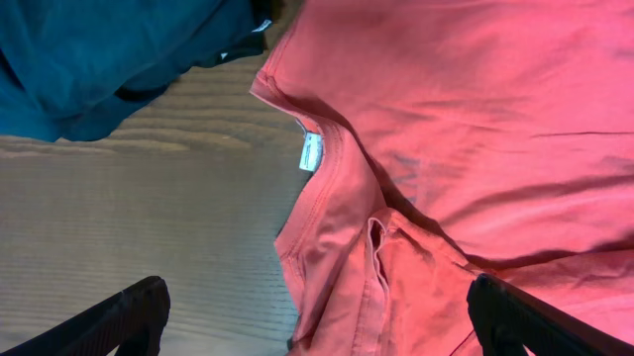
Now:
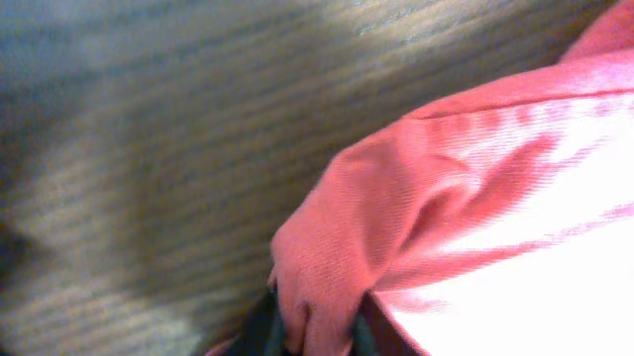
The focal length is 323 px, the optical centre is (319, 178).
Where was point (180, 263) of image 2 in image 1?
out of view
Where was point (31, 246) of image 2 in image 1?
out of view
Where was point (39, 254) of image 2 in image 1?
out of view
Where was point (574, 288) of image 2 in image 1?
[503, 38]
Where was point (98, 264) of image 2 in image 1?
out of view
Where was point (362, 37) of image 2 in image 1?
out of view
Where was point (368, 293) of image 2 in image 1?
on the gripper
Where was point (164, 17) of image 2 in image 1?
out of view
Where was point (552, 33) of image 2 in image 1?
out of view
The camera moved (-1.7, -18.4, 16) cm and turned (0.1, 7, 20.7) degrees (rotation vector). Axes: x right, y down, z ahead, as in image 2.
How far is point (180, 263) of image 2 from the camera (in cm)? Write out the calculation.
Same point in image 1: out of view, so can't triangulate
Depth by eye: about 10.3 cm
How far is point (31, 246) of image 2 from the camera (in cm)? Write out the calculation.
Same point in image 1: out of view, so can't triangulate
Depth by eye: about 10.2 cm
